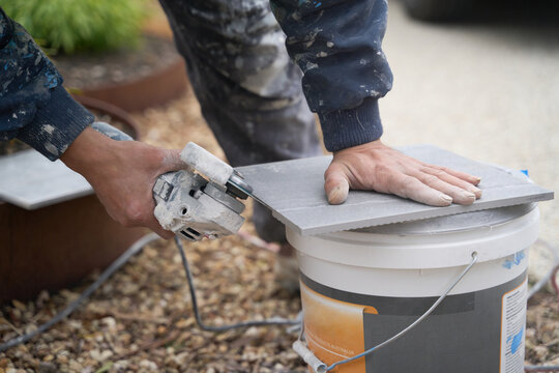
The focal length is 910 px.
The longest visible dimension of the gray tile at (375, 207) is 350 mm.
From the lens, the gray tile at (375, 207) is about 1052 mm away.
